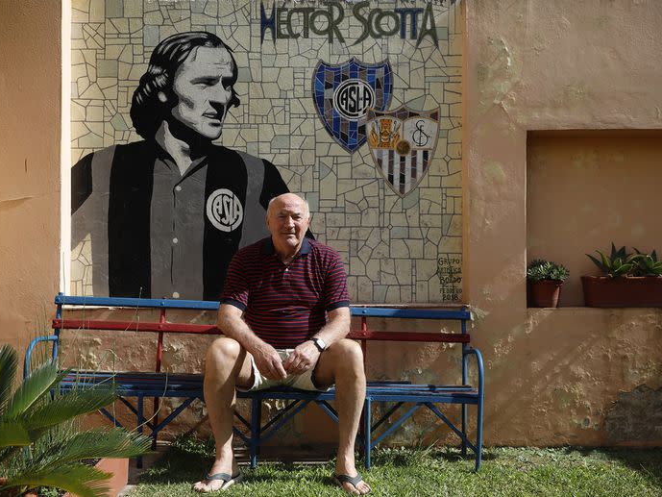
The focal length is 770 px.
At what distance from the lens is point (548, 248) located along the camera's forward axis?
17.9ft

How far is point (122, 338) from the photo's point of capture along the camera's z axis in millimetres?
5237

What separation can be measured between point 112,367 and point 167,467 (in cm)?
105

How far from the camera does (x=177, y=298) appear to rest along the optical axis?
5353 mm

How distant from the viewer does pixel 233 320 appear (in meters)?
4.20

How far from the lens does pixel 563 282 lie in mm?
5414

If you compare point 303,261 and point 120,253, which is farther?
point 120,253

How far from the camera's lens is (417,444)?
5162mm

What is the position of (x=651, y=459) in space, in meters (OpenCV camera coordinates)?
(2.01, 1.33, 4.85)

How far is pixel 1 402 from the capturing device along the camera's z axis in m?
3.40

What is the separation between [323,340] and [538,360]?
1.77 metres

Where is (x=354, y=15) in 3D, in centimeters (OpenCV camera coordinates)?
(16, -164, 543)

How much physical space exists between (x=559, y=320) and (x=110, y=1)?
3801 millimetres

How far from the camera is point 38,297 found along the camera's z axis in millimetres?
5177

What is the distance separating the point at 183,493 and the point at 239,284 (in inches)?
45.7

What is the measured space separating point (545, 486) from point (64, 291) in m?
3.31

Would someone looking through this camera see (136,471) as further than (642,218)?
No

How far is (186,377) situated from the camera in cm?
478

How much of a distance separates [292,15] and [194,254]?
1.81m

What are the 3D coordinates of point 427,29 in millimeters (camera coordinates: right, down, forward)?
(674, -1538, 5417)

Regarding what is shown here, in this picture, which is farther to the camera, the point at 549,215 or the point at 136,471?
the point at 549,215
